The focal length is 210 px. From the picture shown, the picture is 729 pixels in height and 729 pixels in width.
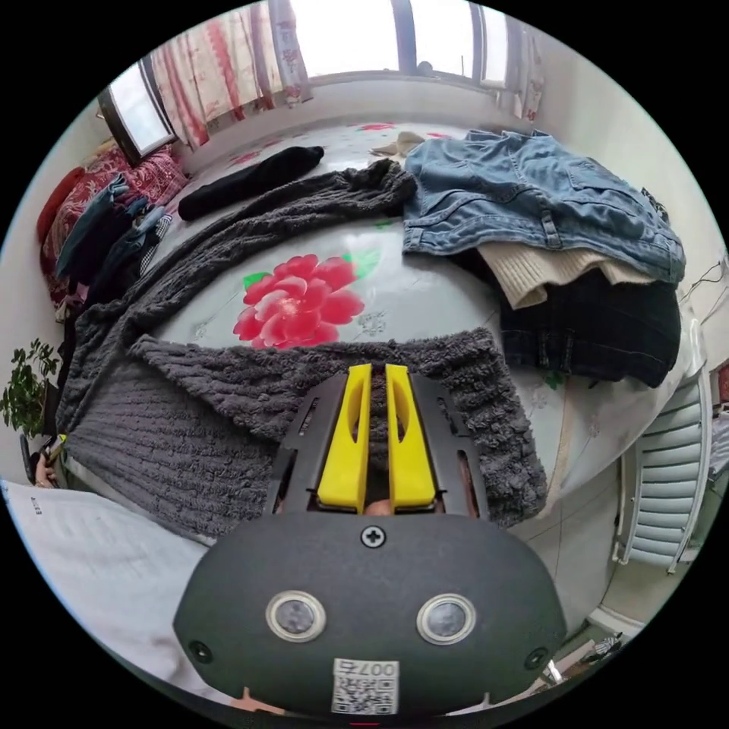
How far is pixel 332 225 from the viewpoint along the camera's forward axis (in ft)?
1.119

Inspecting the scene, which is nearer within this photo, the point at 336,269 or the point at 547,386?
the point at 547,386

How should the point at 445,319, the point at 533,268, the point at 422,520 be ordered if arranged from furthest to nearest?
the point at 445,319, the point at 533,268, the point at 422,520

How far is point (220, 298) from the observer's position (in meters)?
0.311

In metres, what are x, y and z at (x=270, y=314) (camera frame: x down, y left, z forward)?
(-0.081, 0.137, 0.281)

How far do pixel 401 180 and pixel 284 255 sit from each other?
0.262 metres

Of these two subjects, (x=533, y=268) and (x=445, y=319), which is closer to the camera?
(x=533, y=268)

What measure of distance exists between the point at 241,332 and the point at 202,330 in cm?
9.3

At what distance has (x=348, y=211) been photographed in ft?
1.054

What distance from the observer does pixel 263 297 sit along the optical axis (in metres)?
0.295

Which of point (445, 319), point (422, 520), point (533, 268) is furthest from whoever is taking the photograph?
point (445, 319)

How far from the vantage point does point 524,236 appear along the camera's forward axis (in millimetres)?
175

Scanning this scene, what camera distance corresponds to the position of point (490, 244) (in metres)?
0.208

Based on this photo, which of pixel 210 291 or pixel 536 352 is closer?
pixel 536 352

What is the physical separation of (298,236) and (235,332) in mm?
215

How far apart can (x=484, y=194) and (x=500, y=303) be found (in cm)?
16.0

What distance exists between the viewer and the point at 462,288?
0.268m

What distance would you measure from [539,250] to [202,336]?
485mm

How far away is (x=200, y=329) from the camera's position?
0.957 ft

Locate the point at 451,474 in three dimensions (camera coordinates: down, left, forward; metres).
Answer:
(0.034, -0.028, 0.063)

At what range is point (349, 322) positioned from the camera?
0.262 m

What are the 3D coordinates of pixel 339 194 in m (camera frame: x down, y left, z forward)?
(-0.361, 0.056, 0.347)

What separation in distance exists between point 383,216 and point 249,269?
0.267 meters
